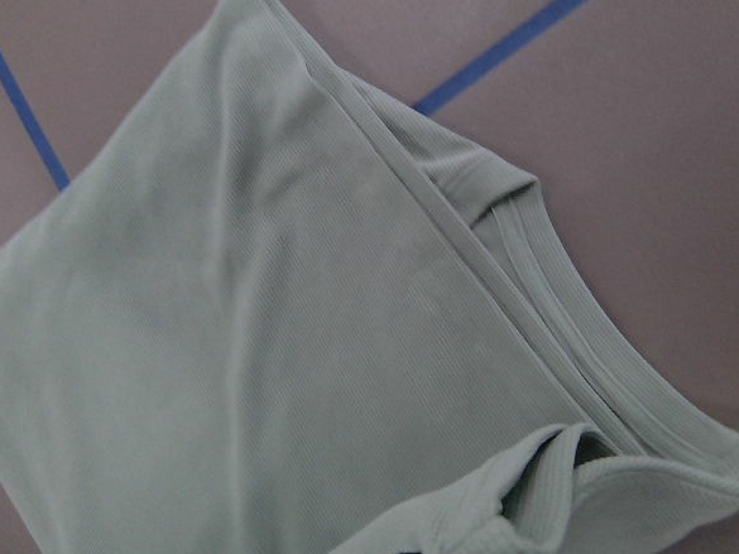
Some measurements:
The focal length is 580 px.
Input: please estimate depth for the spot at pixel (168,47)
[centimeters] Digits only.
Output: 34.5
Input: Let me check the distance from the spot at pixel (44,487) to the spot at pixel (729,207). [centimeters] Digits only.
Output: 40.8
Input: What's the spatial distance between the spot at pixel (94,494) and the spot at pixel (207,309) in centimeters? Digits only.
Output: 13.3
Input: What's the range from the camera to the spot at pixel (729,207) in centimeters? Digits only.
Output: 26.3
